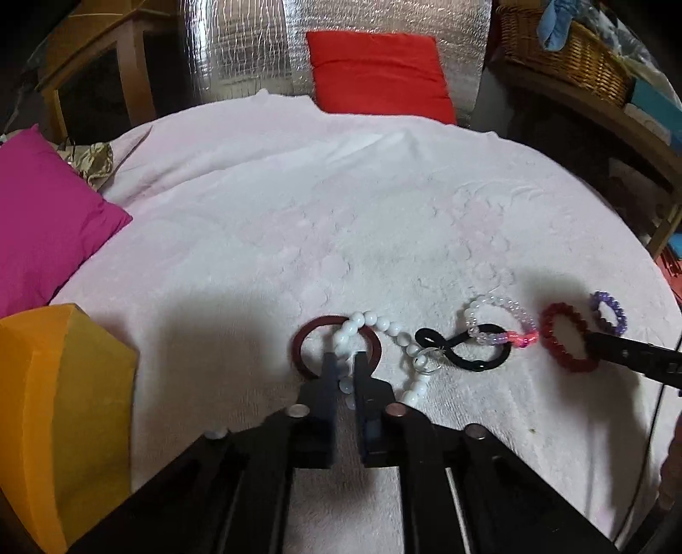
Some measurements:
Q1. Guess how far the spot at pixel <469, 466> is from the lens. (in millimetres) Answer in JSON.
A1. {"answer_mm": 54}

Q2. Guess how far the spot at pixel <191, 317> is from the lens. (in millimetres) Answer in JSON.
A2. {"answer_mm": 161}

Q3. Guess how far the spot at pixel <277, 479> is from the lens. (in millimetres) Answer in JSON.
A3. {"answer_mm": 51}

